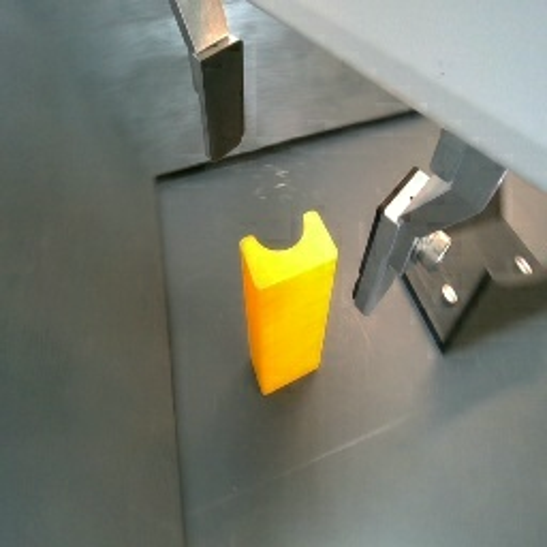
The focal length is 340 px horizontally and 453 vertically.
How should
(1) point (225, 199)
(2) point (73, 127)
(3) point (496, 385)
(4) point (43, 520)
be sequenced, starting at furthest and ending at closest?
(1) point (225, 199) → (2) point (73, 127) → (3) point (496, 385) → (4) point (43, 520)

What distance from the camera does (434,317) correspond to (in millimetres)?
270

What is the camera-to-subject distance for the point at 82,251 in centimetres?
23.6

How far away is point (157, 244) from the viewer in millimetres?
305

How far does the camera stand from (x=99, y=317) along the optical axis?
0.731 ft

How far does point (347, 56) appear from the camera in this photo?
75mm

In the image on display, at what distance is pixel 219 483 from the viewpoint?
0.22 meters

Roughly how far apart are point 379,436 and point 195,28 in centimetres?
21.7

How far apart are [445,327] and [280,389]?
137 mm

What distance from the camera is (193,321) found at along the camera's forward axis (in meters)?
0.28

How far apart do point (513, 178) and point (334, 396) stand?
28.4 centimetres

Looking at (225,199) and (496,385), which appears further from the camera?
(225,199)

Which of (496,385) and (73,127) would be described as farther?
(73,127)

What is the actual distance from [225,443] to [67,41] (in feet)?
1.07

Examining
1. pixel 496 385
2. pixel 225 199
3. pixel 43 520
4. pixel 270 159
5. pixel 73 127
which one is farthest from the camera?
pixel 270 159

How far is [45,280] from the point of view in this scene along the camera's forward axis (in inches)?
8.08

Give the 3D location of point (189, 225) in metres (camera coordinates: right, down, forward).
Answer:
(-0.077, -0.037, 0.331)

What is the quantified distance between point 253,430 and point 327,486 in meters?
0.06

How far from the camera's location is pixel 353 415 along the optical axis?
24.1 cm

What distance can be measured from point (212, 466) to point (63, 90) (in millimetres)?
278

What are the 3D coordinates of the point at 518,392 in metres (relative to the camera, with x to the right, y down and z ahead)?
(0.188, 0.065, 0.247)

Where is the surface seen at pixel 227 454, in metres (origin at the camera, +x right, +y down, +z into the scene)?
(-0.027, 0.092, 0.229)

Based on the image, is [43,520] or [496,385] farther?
[496,385]
